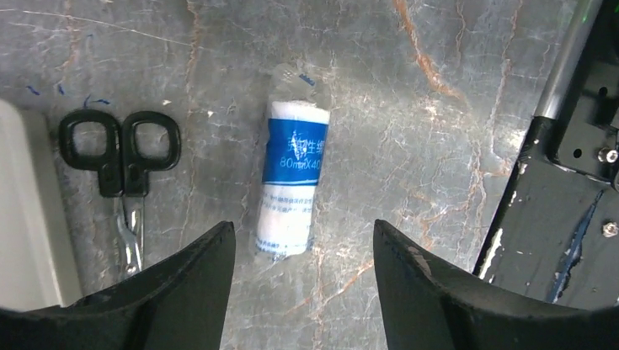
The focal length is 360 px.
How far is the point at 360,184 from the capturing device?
22.5 centimetres

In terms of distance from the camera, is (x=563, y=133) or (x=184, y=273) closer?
(x=184, y=273)

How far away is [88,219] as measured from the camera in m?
0.20

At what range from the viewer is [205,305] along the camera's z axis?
10.4 cm

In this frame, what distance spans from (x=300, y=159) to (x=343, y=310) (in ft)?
0.38

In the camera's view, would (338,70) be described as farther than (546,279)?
No

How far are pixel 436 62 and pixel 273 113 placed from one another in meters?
0.10

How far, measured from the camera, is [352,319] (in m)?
0.24

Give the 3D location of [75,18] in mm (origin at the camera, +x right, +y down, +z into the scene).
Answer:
(-121, -80, 186)

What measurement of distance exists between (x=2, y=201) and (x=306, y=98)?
177 millimetres

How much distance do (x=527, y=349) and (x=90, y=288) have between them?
232mm

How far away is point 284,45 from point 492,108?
0.13 meters

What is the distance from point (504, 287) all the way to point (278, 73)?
0.21m

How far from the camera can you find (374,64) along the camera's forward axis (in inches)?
8.37

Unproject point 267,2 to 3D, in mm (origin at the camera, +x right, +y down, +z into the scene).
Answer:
(-23, -94, 198)

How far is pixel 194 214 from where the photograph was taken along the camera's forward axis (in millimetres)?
213

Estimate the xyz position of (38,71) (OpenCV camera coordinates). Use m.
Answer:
(-0.141, -0.054, 0.188)

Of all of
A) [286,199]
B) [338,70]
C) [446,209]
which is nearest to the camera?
[286,199]

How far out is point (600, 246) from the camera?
25.5cm

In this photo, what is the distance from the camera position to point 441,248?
0.24 m

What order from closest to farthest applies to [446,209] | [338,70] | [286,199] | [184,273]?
[184,273] < [286,199] < [338,70] < [446,209]

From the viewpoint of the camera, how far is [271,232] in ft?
0.63

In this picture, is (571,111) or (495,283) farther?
(495,283)
